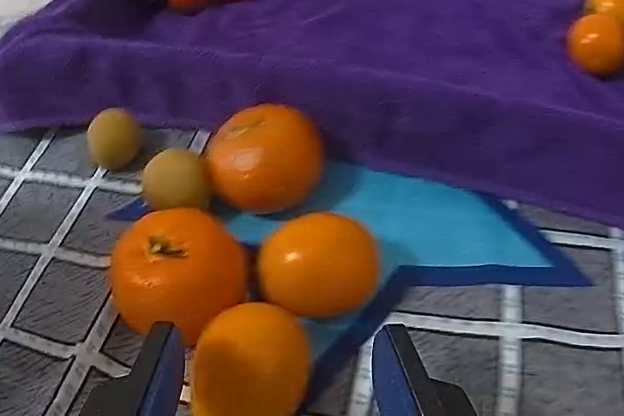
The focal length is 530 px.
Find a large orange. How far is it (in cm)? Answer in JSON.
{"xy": [177, 267], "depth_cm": 14.1}
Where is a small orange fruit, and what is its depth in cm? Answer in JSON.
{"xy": [249, 378], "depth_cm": 12.4}
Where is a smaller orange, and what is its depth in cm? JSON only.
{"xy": [597, 42], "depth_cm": 20.6}
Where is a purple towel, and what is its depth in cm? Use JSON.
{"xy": [416, 38], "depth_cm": 25.4}
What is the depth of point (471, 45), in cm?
24.6
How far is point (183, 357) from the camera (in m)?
0.11
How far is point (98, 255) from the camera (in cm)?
18.5
